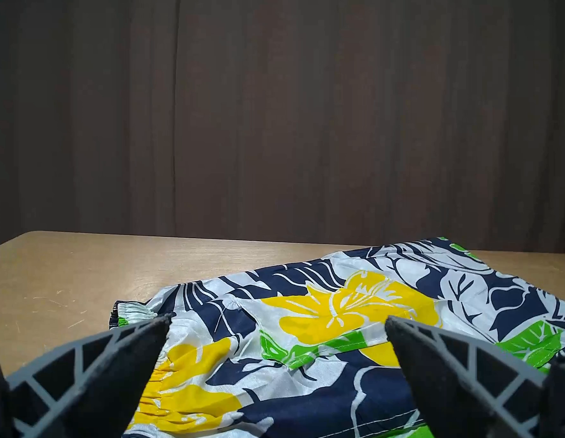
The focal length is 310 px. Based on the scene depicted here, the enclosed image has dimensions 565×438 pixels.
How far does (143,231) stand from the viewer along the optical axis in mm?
983

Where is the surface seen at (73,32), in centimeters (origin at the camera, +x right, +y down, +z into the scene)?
(-61.7, -55.8, 81.6)

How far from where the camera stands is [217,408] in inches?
5.66

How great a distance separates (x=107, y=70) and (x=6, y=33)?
389 millimetres

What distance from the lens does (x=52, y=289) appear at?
282mm

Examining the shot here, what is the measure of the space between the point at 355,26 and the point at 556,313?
91.6 centimetres

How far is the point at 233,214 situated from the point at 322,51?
1.841 ft

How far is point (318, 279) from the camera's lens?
1.012ft

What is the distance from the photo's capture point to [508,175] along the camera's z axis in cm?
98.4

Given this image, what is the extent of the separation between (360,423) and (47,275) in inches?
13.48

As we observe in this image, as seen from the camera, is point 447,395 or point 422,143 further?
point 422,143

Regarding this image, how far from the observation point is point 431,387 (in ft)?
0.255

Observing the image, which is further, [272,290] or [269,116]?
[269,116]

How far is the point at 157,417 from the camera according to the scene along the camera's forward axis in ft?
0.452

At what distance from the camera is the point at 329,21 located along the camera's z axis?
2.889 ft

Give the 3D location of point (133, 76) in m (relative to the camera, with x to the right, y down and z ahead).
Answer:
(-0.433, -0.419, 0.871)

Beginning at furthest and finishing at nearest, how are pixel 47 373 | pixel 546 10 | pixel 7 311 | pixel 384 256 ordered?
1. pixel 546 10
2. pixel 384 256
3. pixel 7 311
4. pixel 47 373

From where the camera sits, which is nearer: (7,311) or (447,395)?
(447,395)

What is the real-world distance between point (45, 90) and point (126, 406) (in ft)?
3.650

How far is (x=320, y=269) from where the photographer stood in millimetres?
328

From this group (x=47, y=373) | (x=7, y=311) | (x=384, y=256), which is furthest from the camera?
(x=384, y=256)

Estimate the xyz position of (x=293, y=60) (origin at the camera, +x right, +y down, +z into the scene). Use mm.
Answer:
(33, -467, 902)

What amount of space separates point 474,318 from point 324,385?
17.4cm
